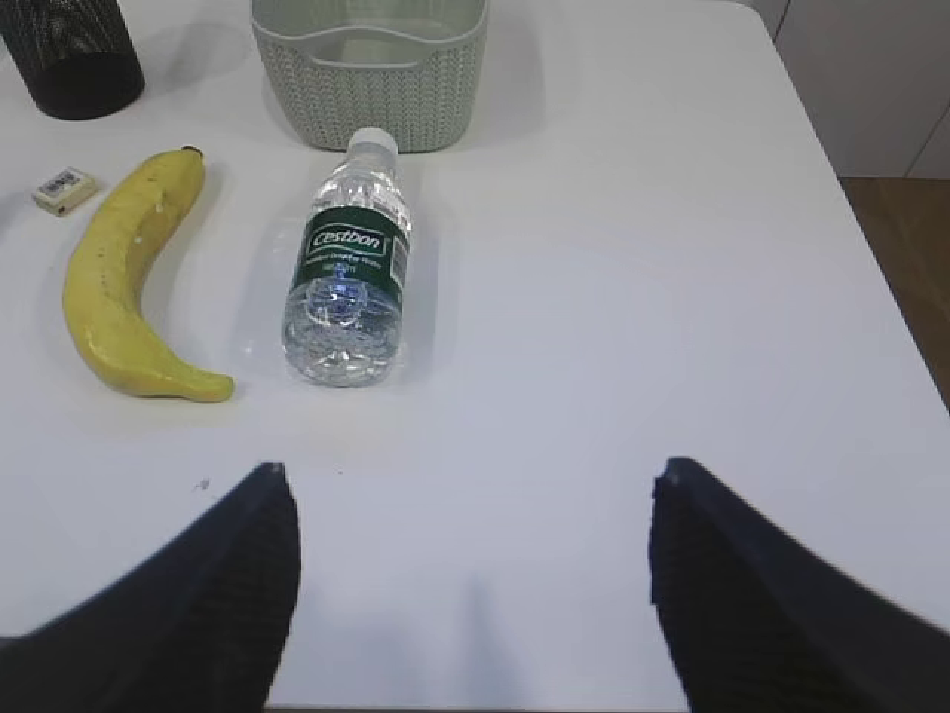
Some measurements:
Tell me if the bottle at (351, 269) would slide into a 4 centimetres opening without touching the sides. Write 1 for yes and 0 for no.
0
